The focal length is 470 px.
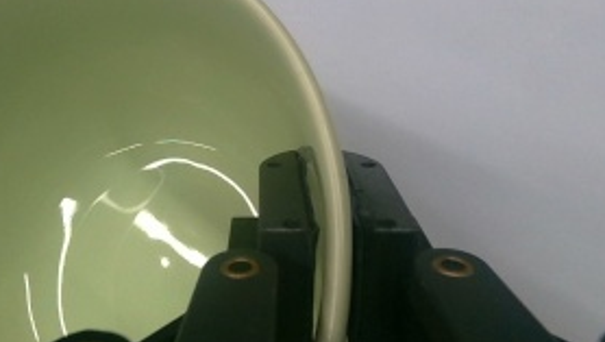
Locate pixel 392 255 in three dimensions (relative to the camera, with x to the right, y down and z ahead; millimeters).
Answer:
(14, 13, 77)

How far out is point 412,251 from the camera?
0.251 feet

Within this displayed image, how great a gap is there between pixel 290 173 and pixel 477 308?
4.5cm

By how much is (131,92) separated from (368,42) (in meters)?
0.088

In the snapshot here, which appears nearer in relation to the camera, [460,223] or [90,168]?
[460,223]

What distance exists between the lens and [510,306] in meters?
0.062

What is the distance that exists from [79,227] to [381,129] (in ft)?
0.376

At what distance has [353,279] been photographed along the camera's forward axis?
0.079 m

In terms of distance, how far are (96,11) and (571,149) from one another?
0.146 metres

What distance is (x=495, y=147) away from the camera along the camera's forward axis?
0.490ft

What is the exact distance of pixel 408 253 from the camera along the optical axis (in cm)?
7.6

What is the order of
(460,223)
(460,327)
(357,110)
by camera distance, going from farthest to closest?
(357,110) → (460,223) → (460,327)

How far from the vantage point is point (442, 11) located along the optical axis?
0.178 m

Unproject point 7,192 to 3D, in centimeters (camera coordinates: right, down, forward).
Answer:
(-10.6, 0.8, 16.4)

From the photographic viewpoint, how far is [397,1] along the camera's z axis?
184 mm

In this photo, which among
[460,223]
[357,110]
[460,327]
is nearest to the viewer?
[460,327]

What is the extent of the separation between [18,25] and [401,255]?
0.427 feet

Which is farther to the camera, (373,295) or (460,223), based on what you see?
(460,223)

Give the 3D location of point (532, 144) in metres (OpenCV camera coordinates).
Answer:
(0.070, -0.008, 0.148)

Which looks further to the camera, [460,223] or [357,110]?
[357,110]

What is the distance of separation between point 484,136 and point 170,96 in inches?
4.11

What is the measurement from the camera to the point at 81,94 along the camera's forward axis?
0.163 metres

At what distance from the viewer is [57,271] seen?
0.547 ft
